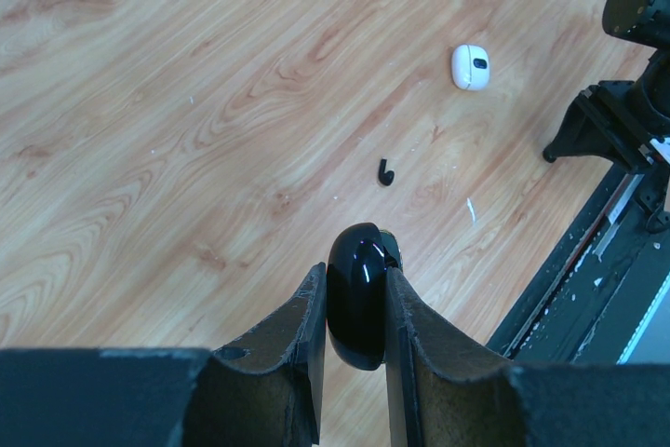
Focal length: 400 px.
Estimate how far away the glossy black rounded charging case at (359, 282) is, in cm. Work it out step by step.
True size ~ 5.0 cm
Edges: (346, 362), (370, 223)
Size in the image = sqrt((370 - 346)**2 + (362 - 223)**2) = 141 px
Distance = focal length * true size / size in the image = 400 * 5.0 / 141 = 14.2 cm
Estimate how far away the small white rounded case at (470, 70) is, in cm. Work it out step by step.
True size ~ 5.3 cm
Edges: (470, 45), (470, 89)
Size in the image = 89 - 45 = 44 px
Distance = focal length * true size / size in the image = 400 * 5.3 / 44 = 48.2 cm
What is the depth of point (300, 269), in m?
0.413
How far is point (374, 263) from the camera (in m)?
0.136
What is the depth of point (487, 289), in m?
0.465
